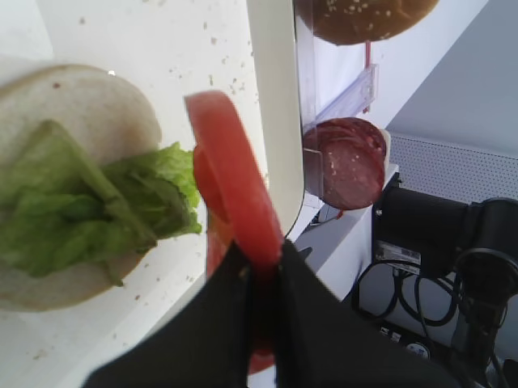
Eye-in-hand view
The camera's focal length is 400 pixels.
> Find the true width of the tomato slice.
1.1 cm
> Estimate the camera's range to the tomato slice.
9.5 cm
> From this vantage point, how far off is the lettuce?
13.2 cm
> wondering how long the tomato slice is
5.0 cm
